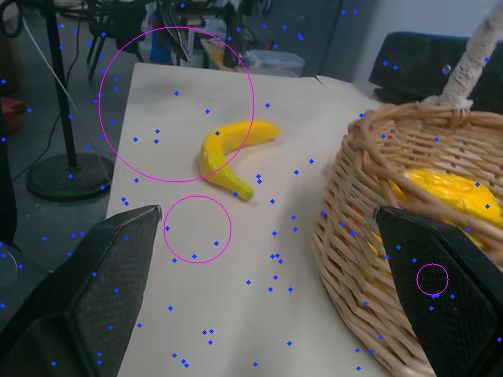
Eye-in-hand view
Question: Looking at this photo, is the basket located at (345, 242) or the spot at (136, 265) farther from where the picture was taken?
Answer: basket located at (345, 242)

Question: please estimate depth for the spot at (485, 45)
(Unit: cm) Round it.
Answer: 24

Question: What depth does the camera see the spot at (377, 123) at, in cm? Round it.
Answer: 25

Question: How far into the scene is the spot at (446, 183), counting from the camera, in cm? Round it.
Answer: 26

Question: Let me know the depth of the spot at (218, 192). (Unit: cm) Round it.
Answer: 32

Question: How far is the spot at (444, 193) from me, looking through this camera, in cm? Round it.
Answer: 26

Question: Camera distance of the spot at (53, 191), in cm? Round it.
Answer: 107

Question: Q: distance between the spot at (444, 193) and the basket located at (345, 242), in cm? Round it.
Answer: 13

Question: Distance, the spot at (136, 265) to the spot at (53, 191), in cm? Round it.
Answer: 119

